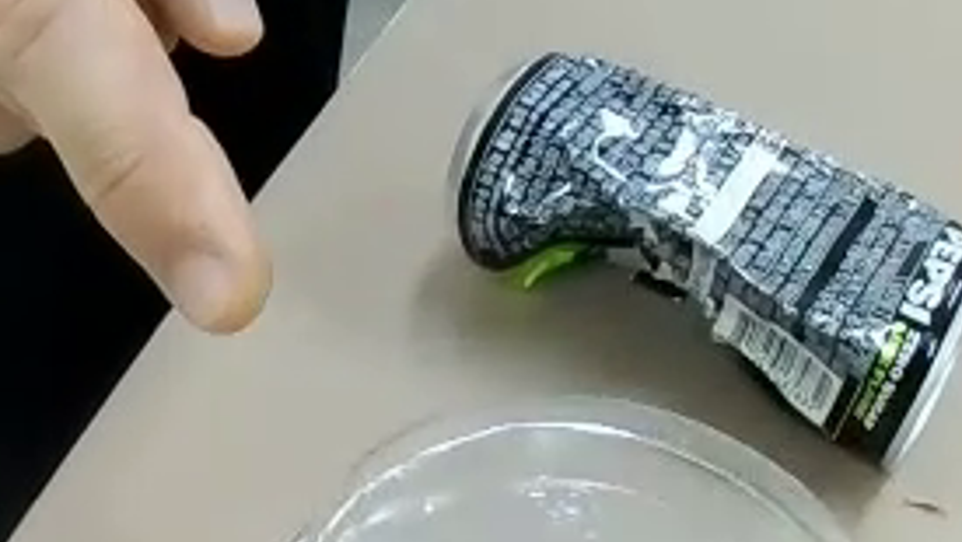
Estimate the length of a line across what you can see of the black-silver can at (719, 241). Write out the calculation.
True span: about 10.9 cm
Opposite edges: (472, 119), (952, 357)
Span in the image = sqrt((952 - 472)^2 + (357 - 119)^2) = 536 px
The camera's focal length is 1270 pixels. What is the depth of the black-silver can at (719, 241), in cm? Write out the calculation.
Distance from the camera = focal length * true span / span in the image = 1270 * 10.9 / 536 = 25.8 cm
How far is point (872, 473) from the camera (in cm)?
26.4
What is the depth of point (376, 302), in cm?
28.4
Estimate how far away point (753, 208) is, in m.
0.252
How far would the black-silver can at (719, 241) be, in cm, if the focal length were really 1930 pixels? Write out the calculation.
Distance from the camera = focal length * true span / span in the image = 1930 * 10.9 / 536 = 39.2 cm
